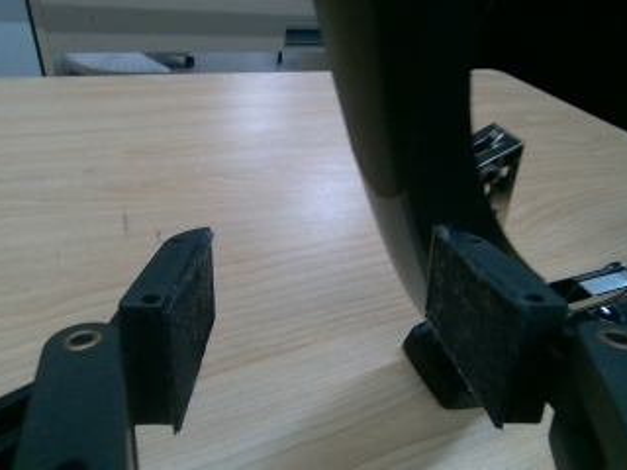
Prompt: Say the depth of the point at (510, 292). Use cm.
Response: That's 7.4 cm.

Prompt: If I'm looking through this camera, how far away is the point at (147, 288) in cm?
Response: 7.2 cm, roughly.

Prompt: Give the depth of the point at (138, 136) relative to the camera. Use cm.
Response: The camera is 38.4 cm from the point at (138, 136).

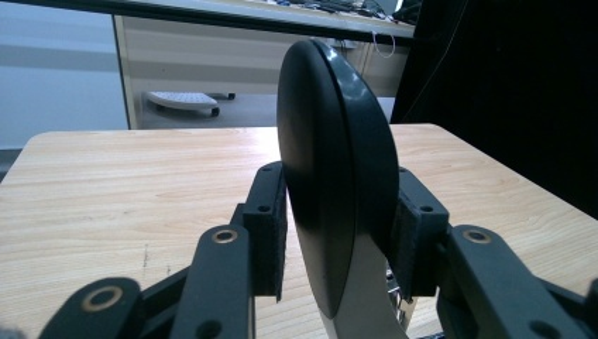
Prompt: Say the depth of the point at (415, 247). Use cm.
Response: That's 7.7 cm.

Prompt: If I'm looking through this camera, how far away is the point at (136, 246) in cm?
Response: 30.4 cm, roughly.

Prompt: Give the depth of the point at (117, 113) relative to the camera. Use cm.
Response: The camera is 132.2 cm from the point at (117, 113).

